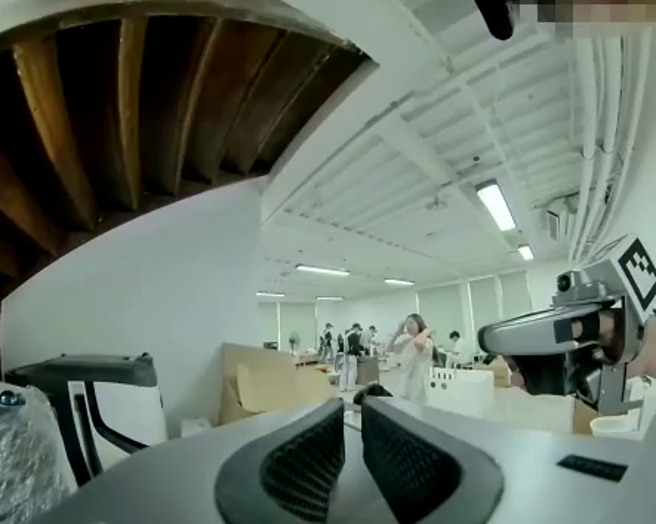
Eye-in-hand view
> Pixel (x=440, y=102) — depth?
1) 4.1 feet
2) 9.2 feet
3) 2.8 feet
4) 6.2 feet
1
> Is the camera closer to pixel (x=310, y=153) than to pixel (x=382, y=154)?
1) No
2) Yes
2
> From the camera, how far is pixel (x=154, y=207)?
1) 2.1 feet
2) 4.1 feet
2
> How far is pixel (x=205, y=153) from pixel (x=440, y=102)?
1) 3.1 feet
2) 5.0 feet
2
